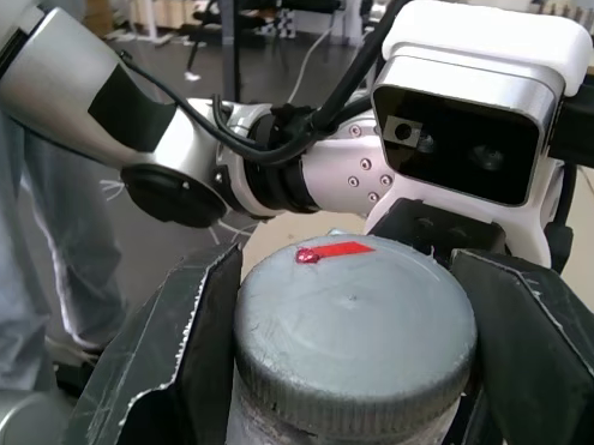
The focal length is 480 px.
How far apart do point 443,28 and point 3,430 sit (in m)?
0.405

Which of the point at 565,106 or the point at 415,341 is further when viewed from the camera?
the point at 565,106

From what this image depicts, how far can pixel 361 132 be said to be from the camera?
0.229m

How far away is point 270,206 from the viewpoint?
11.40 inches

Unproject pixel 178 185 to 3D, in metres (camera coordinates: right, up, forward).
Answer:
(-0.070, 0.022, 0.287)

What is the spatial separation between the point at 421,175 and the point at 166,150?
193 millimetres

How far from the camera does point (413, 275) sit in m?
0.096

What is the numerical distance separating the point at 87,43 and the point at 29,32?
0.093 ft

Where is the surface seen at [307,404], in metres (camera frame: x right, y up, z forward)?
(0.002, -0.027, 0.070)

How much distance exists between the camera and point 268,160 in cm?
24.8

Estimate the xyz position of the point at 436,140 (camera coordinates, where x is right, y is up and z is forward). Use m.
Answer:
(0.035, 0.020, 0.118)

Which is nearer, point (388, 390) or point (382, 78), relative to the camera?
point (388, 390)

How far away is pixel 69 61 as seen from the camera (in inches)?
10.21

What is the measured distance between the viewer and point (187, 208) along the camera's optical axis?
298mm

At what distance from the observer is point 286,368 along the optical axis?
0.073 meters

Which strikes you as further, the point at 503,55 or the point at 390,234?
the point at 390,234

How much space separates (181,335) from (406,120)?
79 mm

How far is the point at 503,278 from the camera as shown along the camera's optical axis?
8.0 cm

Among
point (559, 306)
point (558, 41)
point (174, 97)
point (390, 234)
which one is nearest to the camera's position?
point (559, 306)

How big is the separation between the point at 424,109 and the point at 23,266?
955 millimetres

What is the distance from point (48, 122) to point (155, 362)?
0.252m

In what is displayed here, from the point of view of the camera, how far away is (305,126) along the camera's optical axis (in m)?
0.225

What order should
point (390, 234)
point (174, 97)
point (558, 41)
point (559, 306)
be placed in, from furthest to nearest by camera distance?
point (174, 97), point (390, 234), point (558, 41), point (559, 306)
